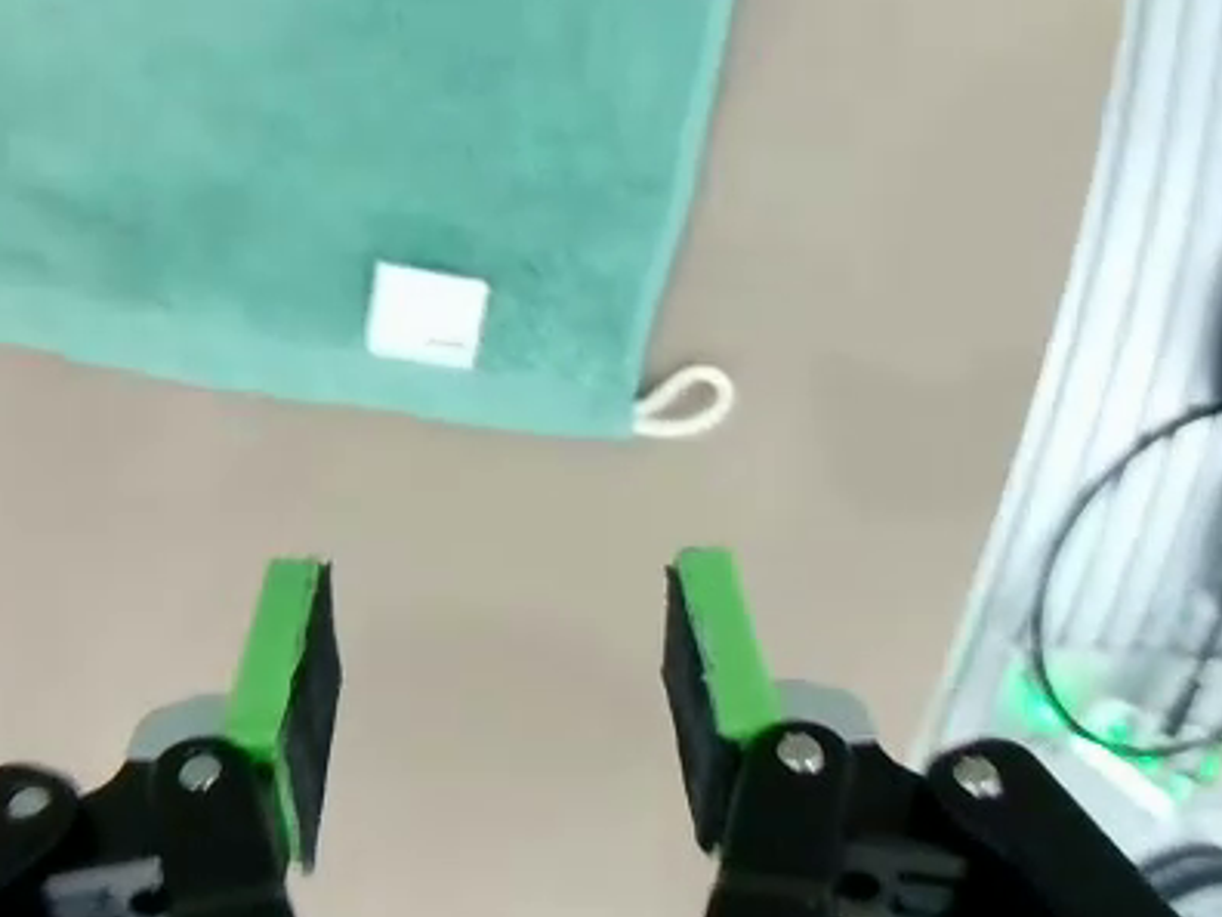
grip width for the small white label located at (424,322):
3 centimeters.
